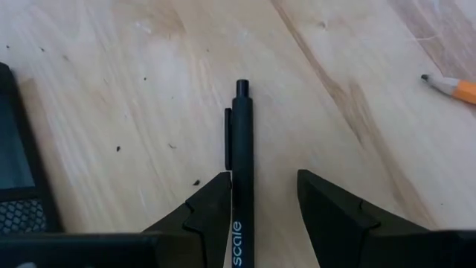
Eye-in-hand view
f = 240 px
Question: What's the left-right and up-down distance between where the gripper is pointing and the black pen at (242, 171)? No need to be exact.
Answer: 9 mm left and 9 mm up.

